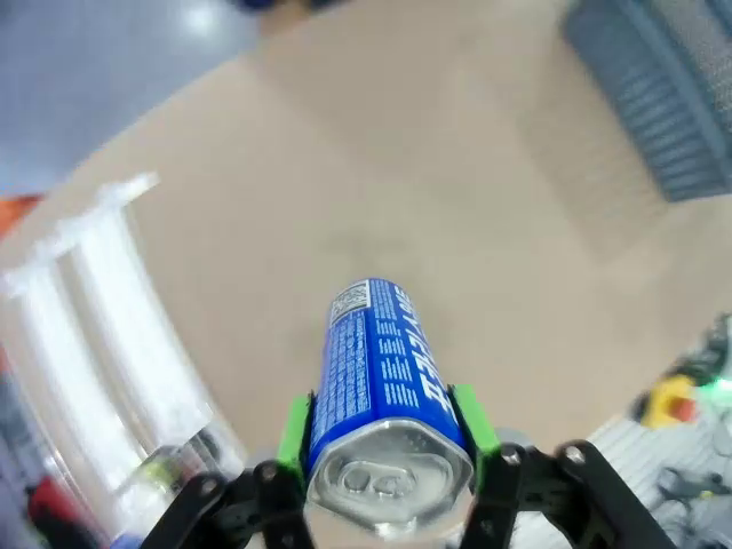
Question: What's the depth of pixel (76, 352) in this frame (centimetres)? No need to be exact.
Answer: Around 40 cm.

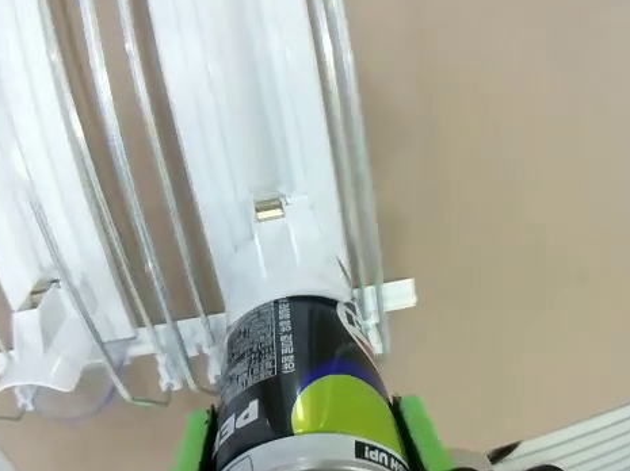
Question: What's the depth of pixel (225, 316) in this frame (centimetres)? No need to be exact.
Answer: Around 25 cm.

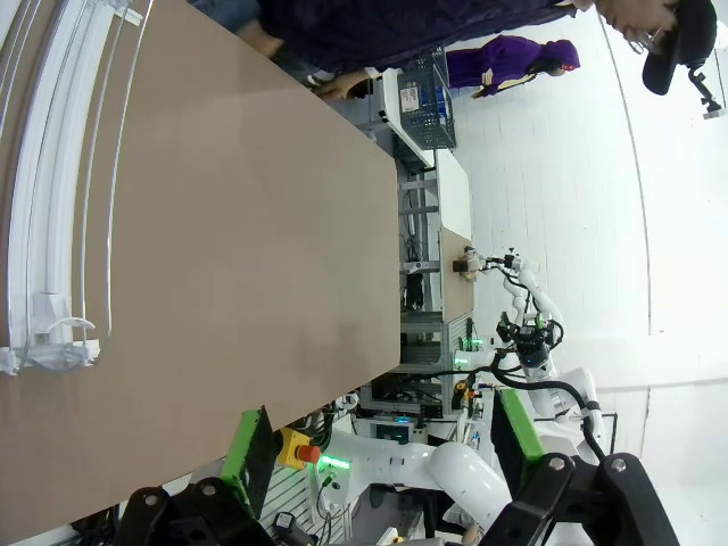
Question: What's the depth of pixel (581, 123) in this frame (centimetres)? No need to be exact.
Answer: Around 421 cm.

